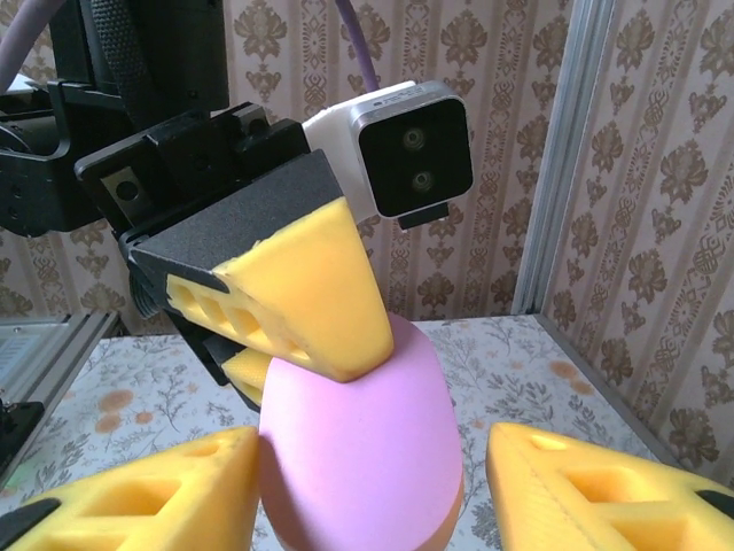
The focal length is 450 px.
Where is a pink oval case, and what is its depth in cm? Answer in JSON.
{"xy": [360, 456], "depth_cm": 7.8}
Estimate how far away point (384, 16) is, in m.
0.611
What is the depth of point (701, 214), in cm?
49.6
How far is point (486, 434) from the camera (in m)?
0.535
